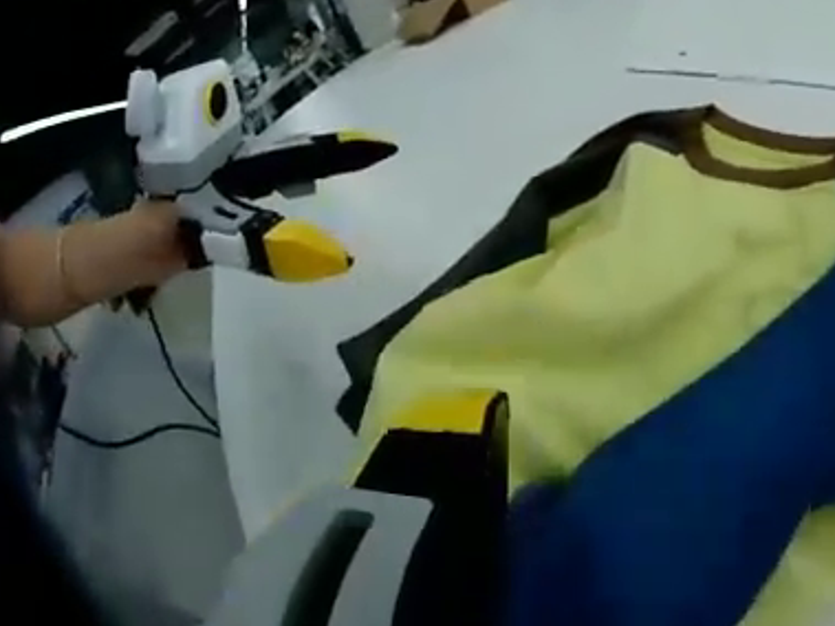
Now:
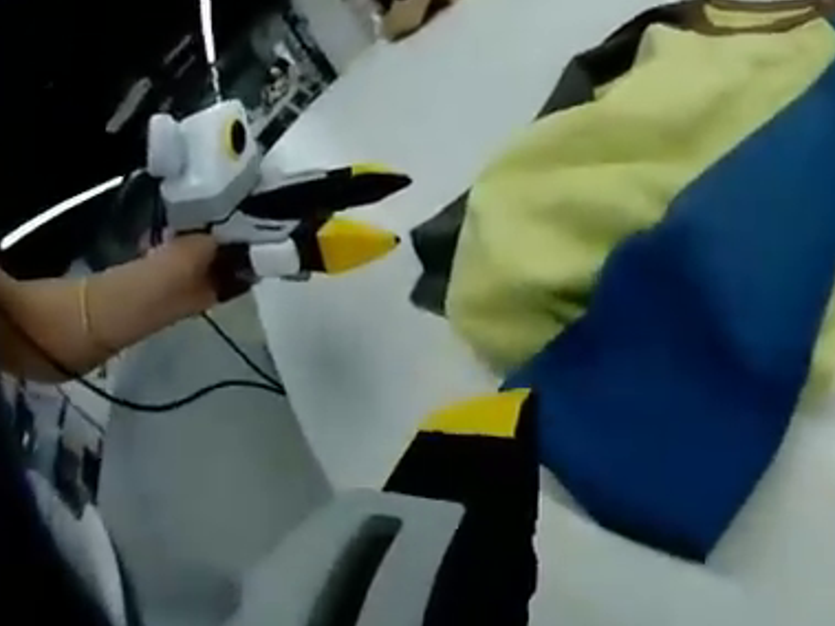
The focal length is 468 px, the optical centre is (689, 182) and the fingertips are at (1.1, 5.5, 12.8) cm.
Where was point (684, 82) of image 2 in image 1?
[653, 250]
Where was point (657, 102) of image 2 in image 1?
[610, 284]
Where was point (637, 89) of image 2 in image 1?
[590, 258]
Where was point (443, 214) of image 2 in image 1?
[371, 335]
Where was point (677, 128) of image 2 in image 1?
[628, 328]
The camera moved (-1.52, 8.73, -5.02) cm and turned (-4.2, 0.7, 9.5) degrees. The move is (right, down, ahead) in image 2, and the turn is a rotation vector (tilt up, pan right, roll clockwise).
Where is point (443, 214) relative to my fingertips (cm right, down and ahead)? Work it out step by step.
Match in image 1: (371, 335)
Lens distortion: too large to triangulate
Depth by eye ~ 27.7 cm
Right of the camera ~ -16.1 cm
Down from the camera ~ 2.1 cm
Offset = (right, down, depth) - fingertips = (-16.1, 2.1, 27.7) - (1.1, 5.5, 12.8) = (-17.2, -3.4, 14.9) cm
If I closed now, would that point be between the fingertips? no
